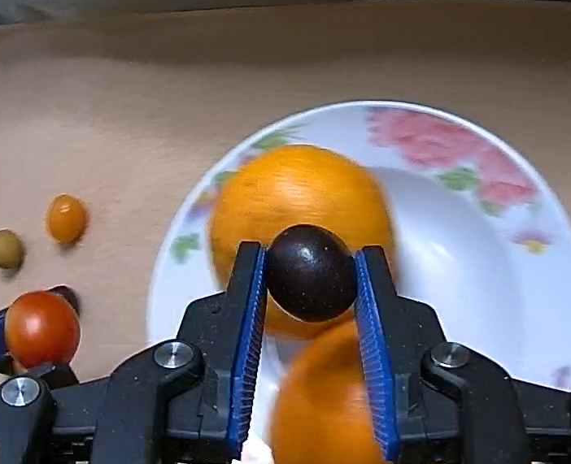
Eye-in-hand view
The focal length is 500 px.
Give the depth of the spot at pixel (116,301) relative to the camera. 0.270m
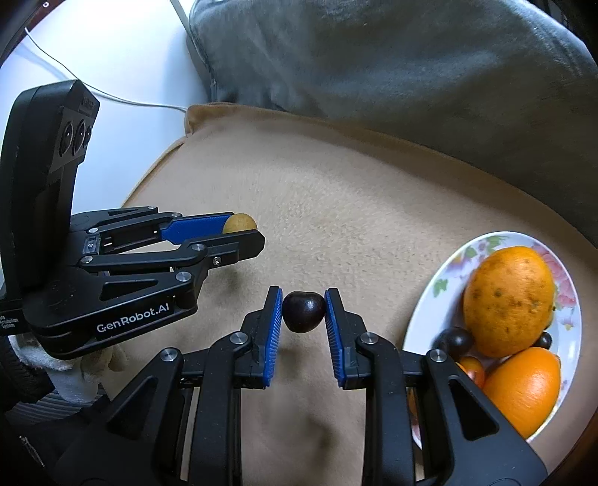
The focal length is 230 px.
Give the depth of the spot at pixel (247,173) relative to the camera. 0.262m
